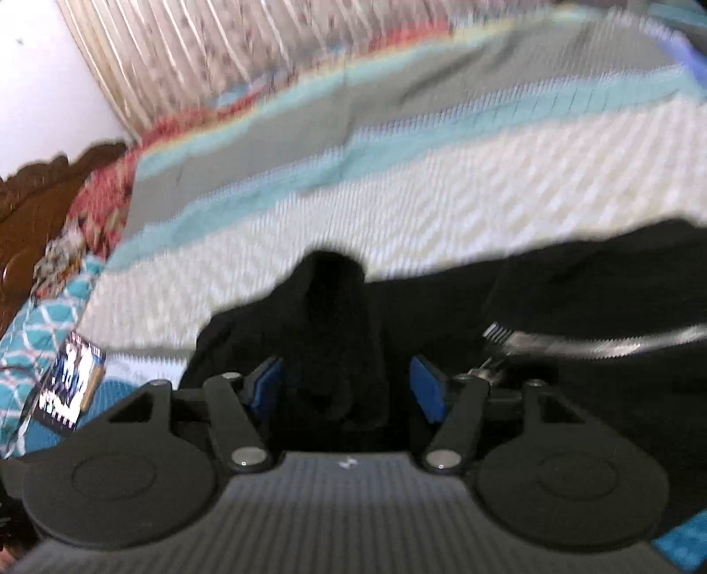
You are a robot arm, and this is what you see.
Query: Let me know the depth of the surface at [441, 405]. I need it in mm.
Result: roughly 82 mm
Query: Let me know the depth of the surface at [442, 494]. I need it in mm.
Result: roughly 45 mm
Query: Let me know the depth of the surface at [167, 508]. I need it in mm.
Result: roughly 37 mm
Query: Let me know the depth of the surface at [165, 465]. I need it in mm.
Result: roughly 47 mm
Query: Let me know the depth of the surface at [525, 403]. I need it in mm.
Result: roughly 72 mm
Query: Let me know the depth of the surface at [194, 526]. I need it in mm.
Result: roughly 36 mm
